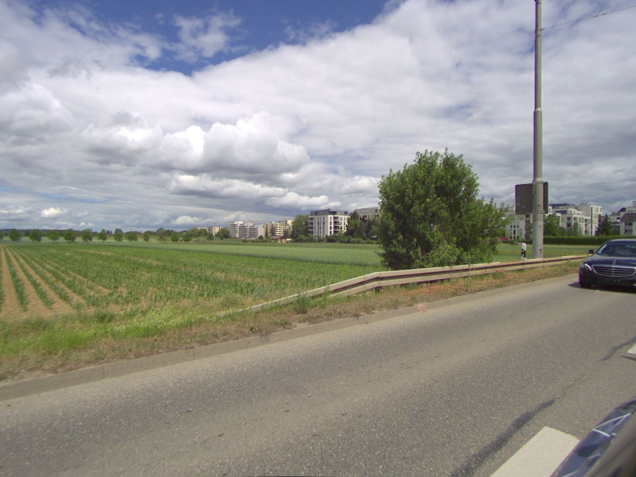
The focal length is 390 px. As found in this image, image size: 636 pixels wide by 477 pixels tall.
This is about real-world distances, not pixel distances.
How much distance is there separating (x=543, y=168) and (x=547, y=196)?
1.09m

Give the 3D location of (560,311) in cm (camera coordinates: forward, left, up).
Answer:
(819, -476, -138)

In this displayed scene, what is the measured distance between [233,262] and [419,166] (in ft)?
97.7

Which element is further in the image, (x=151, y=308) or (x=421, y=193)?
(x=151, y=308)

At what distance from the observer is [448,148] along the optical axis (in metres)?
10.8

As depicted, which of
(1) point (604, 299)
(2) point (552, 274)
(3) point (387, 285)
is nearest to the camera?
(3) point (387, 285)

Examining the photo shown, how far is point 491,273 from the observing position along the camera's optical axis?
12.0 meters

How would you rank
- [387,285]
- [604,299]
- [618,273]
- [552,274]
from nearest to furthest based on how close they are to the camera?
1. [387,285]
2. [604,299]
3. [618,273]
4. [552,274]

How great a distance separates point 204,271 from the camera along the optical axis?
2637cm

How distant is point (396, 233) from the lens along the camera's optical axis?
34.3 feet

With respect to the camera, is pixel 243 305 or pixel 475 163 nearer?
pixel 475 163

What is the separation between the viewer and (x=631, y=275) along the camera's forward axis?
454 inches

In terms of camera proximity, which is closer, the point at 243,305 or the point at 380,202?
the point at 380,202

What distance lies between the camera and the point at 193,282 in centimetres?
2055

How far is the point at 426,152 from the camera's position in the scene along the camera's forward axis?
1064 cm

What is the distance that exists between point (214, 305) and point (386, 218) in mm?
6720

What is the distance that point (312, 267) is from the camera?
3181 centimetres

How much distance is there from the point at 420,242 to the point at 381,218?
46.4 inches

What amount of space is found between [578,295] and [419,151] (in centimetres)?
534

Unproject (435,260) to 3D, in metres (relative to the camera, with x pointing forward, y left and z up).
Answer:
(10.54, -3.04, -0.54)

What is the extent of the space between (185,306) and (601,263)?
12761mm

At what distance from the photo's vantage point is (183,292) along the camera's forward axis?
1732cm

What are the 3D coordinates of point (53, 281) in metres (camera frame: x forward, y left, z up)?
(21.89, 15.40, -2.39)
